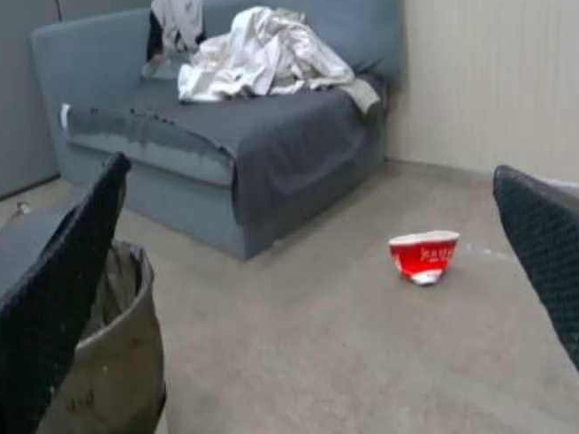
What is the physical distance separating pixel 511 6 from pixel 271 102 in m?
0.745

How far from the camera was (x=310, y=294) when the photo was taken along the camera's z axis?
1023 millimetres

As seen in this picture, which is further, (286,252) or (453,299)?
(286,252)

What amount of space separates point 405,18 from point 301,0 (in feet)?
1.209

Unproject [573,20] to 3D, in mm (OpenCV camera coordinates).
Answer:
(781, -406, 1178)

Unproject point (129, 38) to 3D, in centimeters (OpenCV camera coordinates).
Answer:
(-78.0, -64.9, 203.9)

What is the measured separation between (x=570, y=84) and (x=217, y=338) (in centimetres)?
110.7

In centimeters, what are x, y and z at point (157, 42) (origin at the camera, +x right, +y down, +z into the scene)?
(-66.0, -65.0, 210.1)

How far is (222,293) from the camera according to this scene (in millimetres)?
1072

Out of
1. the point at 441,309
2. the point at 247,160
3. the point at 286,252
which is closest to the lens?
the point at 441,309

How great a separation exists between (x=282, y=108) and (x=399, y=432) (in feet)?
2.554

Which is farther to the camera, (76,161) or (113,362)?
(76,161)

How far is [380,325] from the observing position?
901mm

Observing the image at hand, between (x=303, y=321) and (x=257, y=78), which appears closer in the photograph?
(x=303, y=321)

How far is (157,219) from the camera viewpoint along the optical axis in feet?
4.843

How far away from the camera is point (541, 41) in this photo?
1.241 metres

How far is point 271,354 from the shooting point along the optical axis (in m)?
0.869

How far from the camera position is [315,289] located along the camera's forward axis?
104.2cm

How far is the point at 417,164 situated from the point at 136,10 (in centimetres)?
147.4

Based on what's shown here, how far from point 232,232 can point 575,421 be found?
0.812 metres

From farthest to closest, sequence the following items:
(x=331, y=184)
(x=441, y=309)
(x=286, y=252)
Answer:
(x=331, y=184) → (x=286, y=252) → (x=441, y=309)

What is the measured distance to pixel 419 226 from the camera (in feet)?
4.008

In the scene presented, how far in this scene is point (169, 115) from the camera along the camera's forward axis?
1.315 meters
